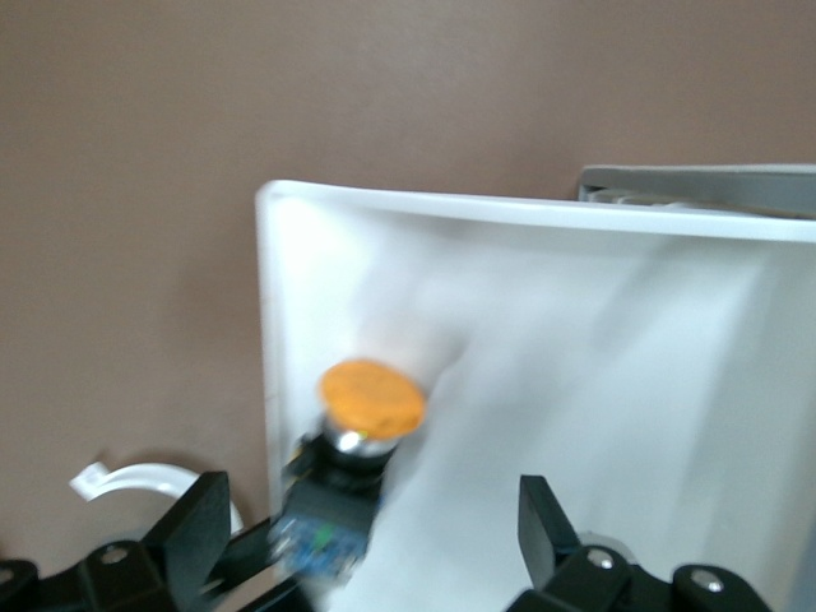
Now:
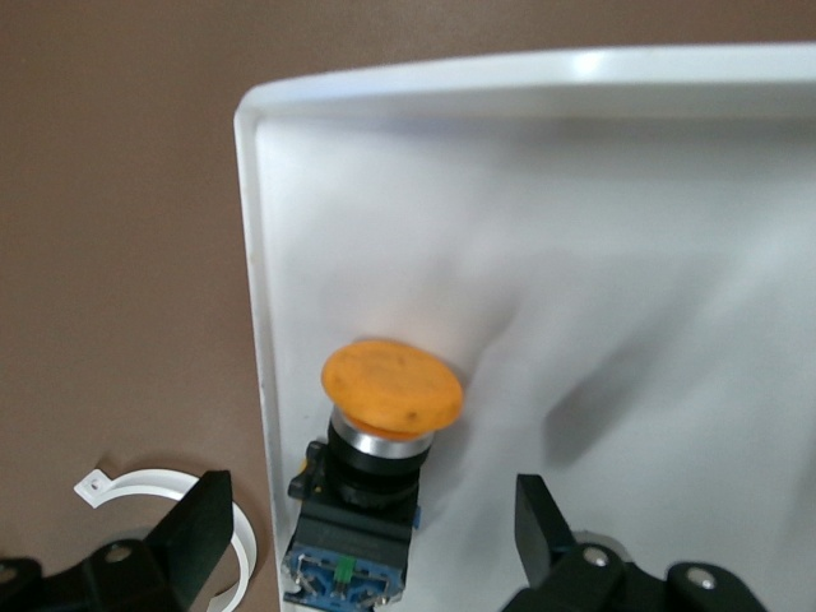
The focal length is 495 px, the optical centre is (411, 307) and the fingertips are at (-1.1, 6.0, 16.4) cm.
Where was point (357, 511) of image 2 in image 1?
[337, 492]
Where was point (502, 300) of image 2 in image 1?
[457, 338]
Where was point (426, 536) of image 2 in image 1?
[386, 512]
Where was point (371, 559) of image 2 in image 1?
[345, 528]
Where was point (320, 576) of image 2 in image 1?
[303, 539]
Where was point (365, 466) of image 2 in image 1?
[344, 459]
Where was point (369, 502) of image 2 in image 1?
[346, 486]
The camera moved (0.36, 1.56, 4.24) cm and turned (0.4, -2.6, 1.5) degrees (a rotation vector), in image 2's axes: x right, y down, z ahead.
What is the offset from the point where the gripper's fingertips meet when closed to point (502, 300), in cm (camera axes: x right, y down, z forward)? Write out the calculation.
Same point in image 1: (457, 338)
Lens distortion: small
Without the rotation = (457, 338) rotated by (-0.4, 2.6, -1.5) degrees = (481, 340)
Disparity in y = 340 − 300 = 40 px
Pixels from centre = 340 − 307 = 33 px
Depth = (focal length × move down − pixels from centre × move ahead) ÷ disparity = (495 × 1.56 − 33 × 4.24) ÷ 40 = (772.2 − 139.92) ÷ 40 = 632.28 ÷ 40 = 15.8 cm
Right of the camera = (x − centre x) × depth ÷ focal length = (502 − 411) × 15.8 ÷ 495 = 2.9 cm
Down from the camera = (y − centre y) × depth ÷ focal length = (300 − 307) × 15.8 ÷ 495 = -0.2 cm
Offset = (right, down, depth) − fingertips = (2.9, -0.2, 15.8) − (-1.1, 6.0, 16.4) = (4.0, -6.2, -0.6) cm
Between the fingers? no
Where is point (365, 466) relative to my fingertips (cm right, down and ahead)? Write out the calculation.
Same point in image 1: (344, 459)
Lens distortion: small
Without the rotation = (344, 459) rotated by (-0.4, 2.6, -1.5) degrees = (371, 463)
Disparity in x = 371 − 365 = 6 px, too small to triangulate
Depth by eye ≈ 16.3 cm
Right of the camera = (x − centre x) × depth ÷ focal length = (365 − 411) × 16.3 ÷ 495 = -1.5 cm
Down from the camera = (y − centre y) × depth ÷ focal length = (466 − 307) × 16.3 ÷ 495 = 5.2 cm
Offset = (right, down, depth) − fingertips = (-1.5, 5.2, 16.3) − (-1.1, 6.0, 16.4) = (-0.4, -0.8, -0.1) cm
Between the fingers? yes
